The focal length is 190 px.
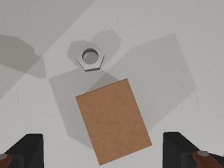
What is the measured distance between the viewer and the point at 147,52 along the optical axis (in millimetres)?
262

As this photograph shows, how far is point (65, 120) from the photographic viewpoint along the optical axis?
24.7 centimetres

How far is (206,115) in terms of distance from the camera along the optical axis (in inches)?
10.18

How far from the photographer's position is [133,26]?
264 millimetres

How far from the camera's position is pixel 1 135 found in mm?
240

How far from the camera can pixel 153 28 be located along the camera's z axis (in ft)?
0.870

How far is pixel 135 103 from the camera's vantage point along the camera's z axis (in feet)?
0.675

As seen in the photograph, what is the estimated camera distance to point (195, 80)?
10.32 inches
